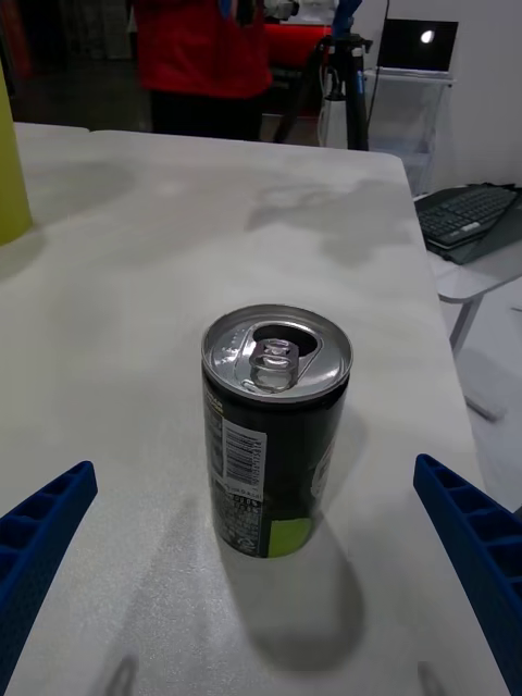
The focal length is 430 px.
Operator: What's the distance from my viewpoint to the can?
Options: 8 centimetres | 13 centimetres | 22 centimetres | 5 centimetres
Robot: 13 centimetres
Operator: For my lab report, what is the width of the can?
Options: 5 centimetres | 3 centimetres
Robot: 5 centimetres
